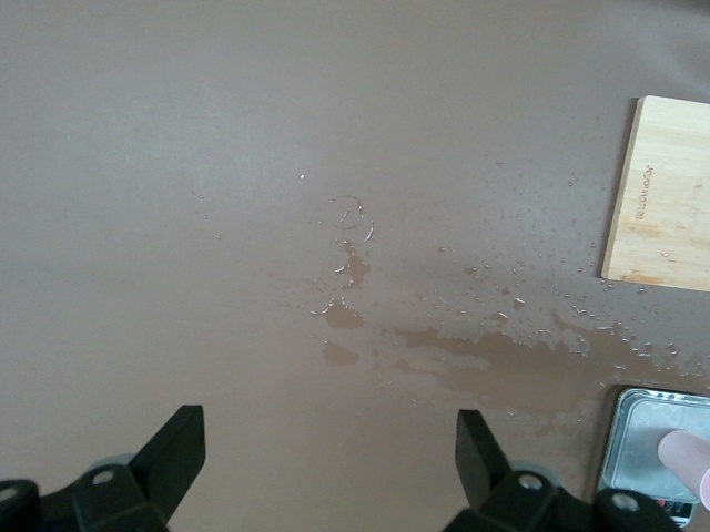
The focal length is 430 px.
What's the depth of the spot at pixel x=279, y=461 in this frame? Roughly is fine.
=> 615 millimetres.
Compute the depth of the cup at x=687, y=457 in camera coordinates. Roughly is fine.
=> 536 millimetres.
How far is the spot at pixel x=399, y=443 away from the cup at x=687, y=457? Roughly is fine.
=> 363 millimetres.
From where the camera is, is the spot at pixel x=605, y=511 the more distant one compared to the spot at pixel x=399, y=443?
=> No.
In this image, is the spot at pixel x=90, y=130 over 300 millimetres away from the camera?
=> Yes.
